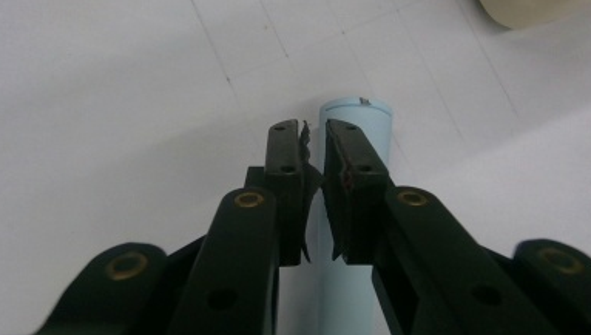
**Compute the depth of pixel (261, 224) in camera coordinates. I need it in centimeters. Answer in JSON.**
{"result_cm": 6.8}

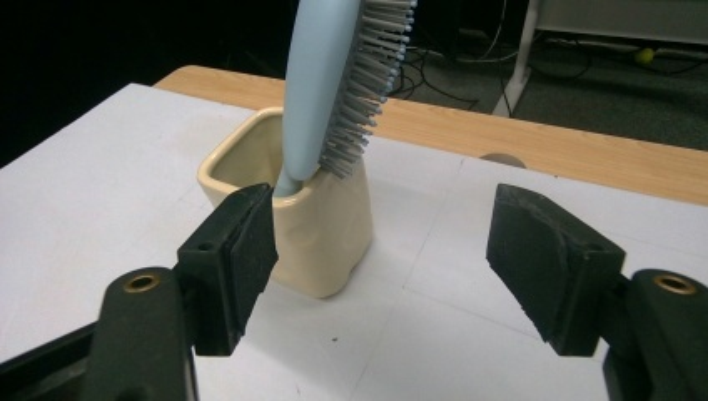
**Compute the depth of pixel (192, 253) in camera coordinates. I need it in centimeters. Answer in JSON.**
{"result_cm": 6.8}

